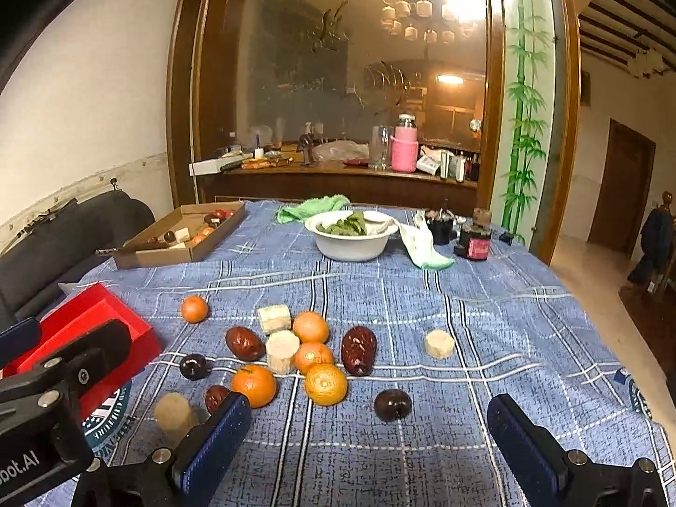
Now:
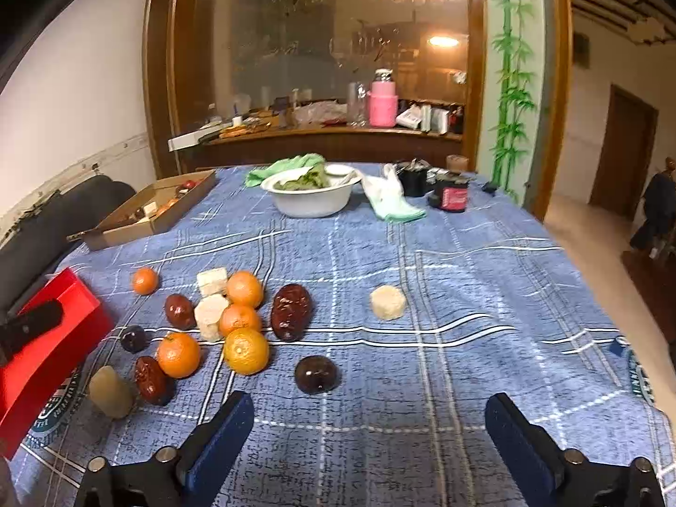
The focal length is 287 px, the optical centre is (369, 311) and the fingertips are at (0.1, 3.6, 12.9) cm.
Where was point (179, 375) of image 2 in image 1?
[258, 405]
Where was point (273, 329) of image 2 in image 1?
[344, 365]
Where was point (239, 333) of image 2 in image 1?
[324, 368]
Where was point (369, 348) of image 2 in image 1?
[429, 383]
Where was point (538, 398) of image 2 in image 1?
[563, 418]
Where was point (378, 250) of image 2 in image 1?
[427, 299]
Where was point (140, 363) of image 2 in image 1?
[214, 392]
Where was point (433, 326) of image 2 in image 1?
[477, 364]
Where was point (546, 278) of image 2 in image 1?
[562, 322]
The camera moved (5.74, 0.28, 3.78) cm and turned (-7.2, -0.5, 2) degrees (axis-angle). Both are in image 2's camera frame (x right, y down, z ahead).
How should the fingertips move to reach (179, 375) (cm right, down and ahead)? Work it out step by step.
In image 1: (258, 405)
Lens distortion: too large to triangulate
Depth by eye ≈ 17.6 cm
Right of the camera ≈ -14.1 cm
Down from the camera ≈ 4.7 cm
From the fingertips = (right, down, depth) − fingertips = (-14.1, 4.7, 17.6) − (0.1, 3.6, 12.9) = (-14.2, 1.1, 4.7) cm
Is that point where the fingertips would close? no
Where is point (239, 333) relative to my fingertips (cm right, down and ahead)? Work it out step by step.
In image 1: (324, 368)
Lens distortion: too large to triangulate
Depth by eye ≈ 18.4 cm
Right of the camera ≈ -9.0 cm
Down from the camera ≈ 1.5 cm
From the fingertips = (right, down, depth) − fingertips = (-9.0, 1.5, 18.4) − (0.1, 3.6, 12.9) = (-9.1, -2.1, 5.5) cm
Is that point where the fingertips would close? no
